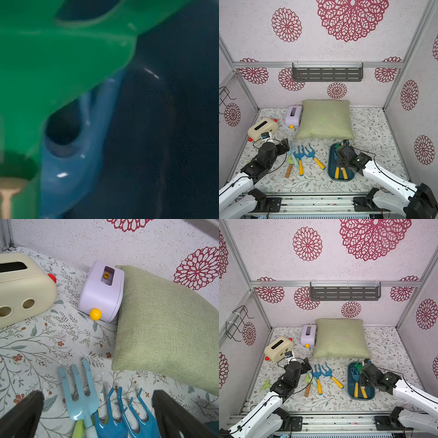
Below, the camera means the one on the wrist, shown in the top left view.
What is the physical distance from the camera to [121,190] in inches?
7.44

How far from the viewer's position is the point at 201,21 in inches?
6.17

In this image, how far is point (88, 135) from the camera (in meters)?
0.161

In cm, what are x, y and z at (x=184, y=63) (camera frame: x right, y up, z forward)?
(3.6, 2.1, 18.4)

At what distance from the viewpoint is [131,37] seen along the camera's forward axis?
3.38 inches

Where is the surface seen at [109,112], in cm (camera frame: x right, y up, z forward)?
(-0.1, -0.2, 16.4)

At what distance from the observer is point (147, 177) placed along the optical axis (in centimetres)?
19.3

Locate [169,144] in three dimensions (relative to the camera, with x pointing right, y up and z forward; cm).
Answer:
(3.3, -2.1, 19.7)

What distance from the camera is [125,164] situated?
19.2cm

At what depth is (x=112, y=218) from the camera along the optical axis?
185 millimetres

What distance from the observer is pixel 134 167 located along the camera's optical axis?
0.632 ft

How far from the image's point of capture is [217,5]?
0.148m
